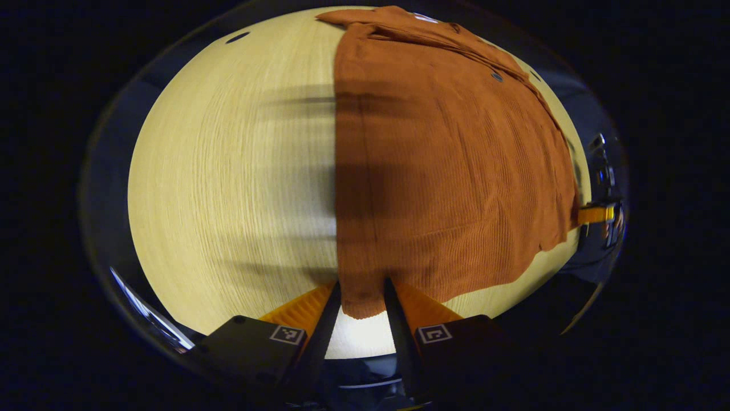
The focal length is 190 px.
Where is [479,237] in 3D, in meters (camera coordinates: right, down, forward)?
(0.117, 0.032, 0.154)

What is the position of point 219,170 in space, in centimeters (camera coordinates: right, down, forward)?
(-12.8, -3.9, 12.3)

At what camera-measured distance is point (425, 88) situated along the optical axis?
5.52 inches

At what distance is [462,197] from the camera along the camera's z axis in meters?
0.148

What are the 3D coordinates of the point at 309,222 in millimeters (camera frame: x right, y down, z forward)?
(-40, 11, 135)

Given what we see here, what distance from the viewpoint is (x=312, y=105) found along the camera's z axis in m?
0.128

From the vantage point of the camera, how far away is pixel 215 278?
0.128 m

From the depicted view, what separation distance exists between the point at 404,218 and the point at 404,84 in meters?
0.149

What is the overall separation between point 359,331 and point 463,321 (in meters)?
0.136

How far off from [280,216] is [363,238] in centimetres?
6.8

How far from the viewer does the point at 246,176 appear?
0.416 feet

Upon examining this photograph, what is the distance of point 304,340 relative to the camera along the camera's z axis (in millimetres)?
58

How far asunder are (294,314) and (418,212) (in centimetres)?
12.2

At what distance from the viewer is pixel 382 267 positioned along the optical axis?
5.54 inches

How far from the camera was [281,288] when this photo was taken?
136 millimetres

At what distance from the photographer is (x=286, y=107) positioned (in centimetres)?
12.5

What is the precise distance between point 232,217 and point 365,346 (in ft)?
0.697

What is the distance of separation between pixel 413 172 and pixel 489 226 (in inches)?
4.13
